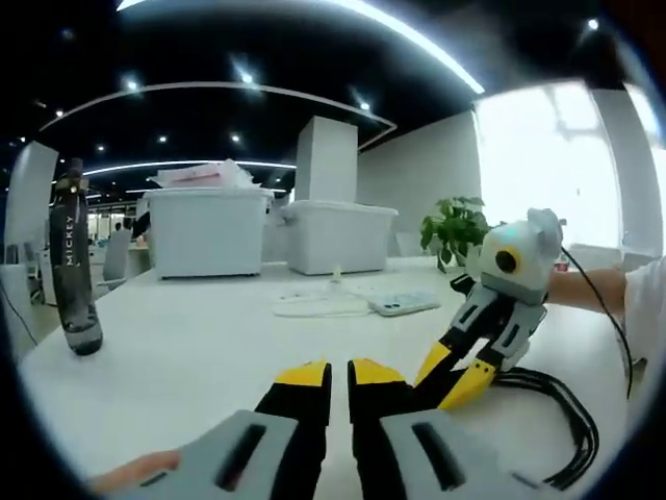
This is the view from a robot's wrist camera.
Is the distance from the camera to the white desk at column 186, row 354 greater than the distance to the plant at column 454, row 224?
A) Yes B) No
B)
